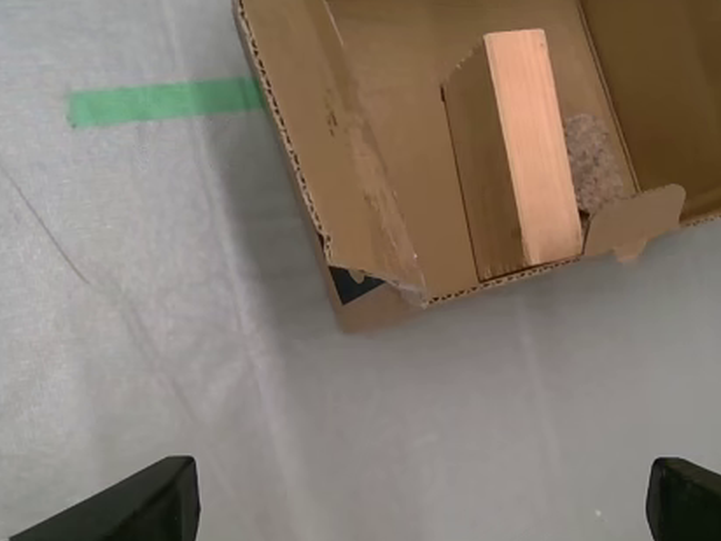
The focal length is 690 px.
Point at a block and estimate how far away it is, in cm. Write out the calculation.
Pixel: (501, 95)
Opposite edges: (489, 36), (532, 266)
Apparent size = sqrt((532 - 489)^2 + (266 - 36)^2) = 234 px
Physical size: about 12.0 cm
Distance = focal length * physical size / apparent size = 690 * 12.0 / 234 = 35.4 cm
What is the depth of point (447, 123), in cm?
40.8
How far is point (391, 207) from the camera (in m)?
0.276
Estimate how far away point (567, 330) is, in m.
0.430
